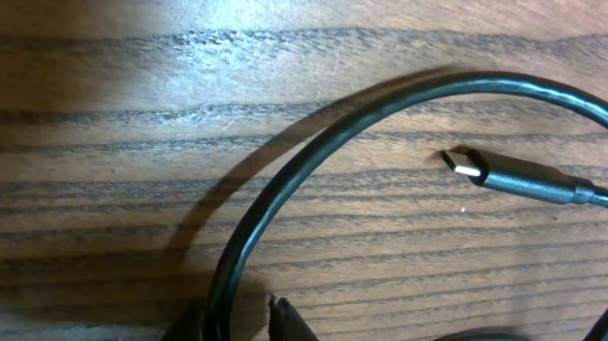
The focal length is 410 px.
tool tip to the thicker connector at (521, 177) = 8.4 cm
